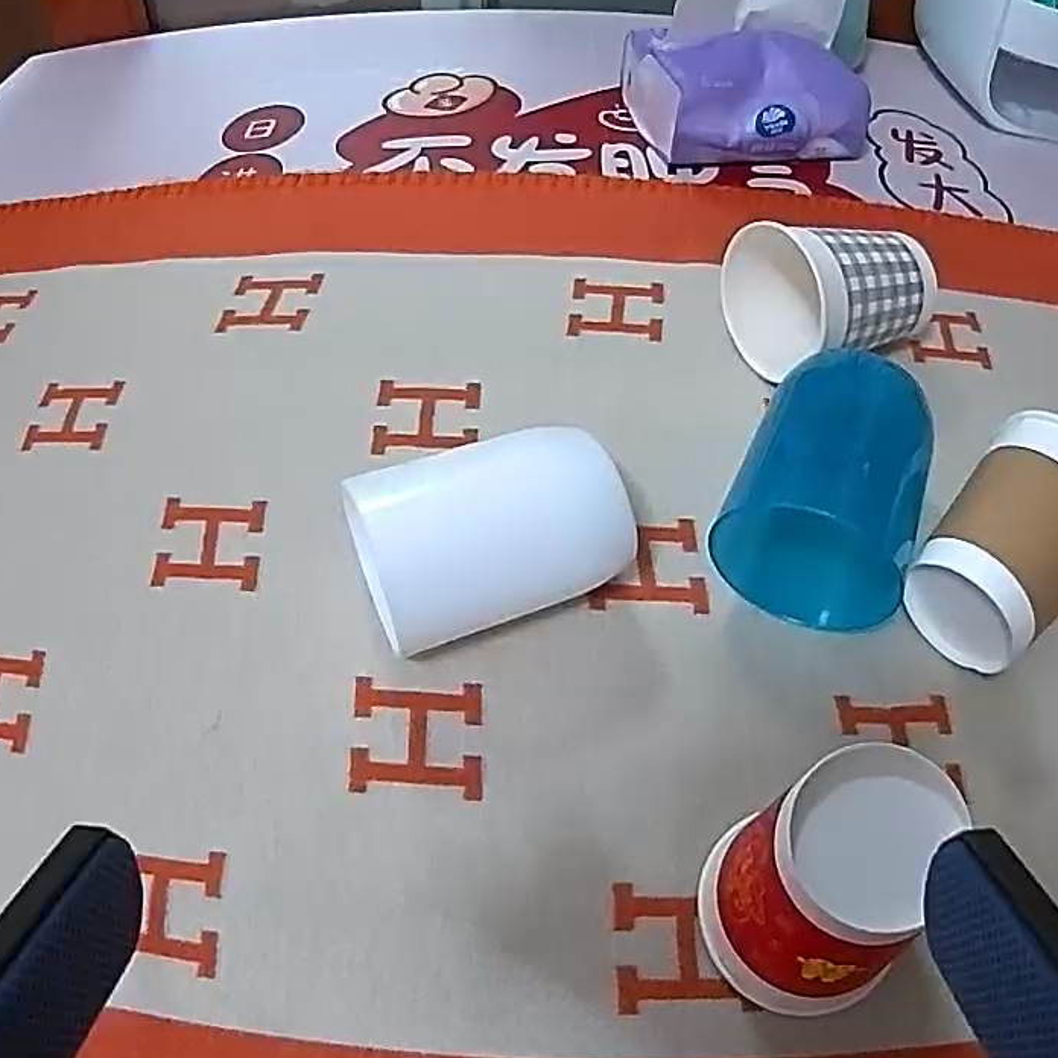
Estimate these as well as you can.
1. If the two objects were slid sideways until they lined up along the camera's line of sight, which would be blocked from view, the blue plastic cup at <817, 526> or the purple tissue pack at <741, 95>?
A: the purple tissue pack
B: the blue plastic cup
A
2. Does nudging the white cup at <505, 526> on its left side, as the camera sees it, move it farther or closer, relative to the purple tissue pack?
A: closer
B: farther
A
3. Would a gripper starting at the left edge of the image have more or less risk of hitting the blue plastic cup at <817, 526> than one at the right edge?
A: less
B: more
A
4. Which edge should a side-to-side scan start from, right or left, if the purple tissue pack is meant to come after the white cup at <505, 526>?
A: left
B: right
A
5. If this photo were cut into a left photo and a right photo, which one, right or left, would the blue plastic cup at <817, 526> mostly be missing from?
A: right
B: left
B
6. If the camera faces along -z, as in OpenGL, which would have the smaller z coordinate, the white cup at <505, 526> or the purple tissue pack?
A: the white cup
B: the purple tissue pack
B
